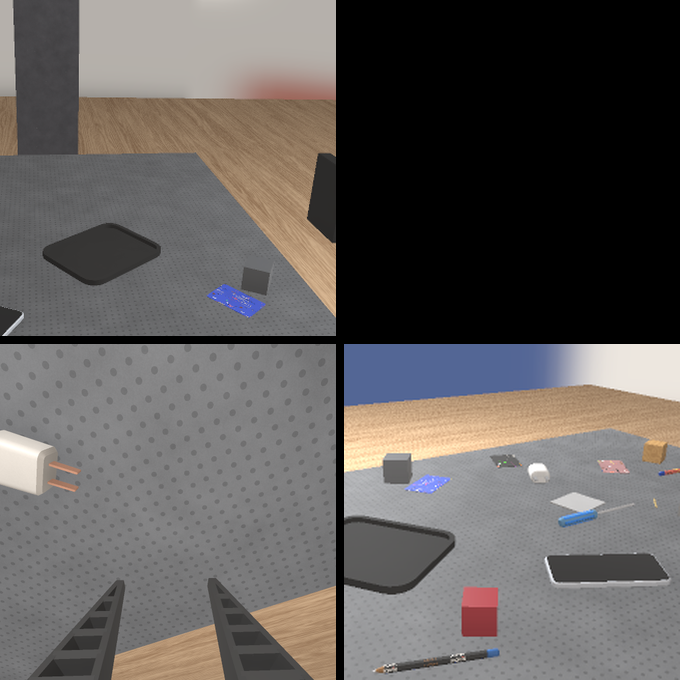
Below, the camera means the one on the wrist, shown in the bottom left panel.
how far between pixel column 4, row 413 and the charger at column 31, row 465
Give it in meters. About 0.040 m.
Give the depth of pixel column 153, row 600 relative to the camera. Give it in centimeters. About 20.8 cm.
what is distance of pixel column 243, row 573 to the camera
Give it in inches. About 7.5 in.
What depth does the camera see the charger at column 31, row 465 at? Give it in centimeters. About 11.6 cm.
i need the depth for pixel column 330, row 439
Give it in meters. About 0.131 m.
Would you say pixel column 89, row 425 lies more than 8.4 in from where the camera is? No.
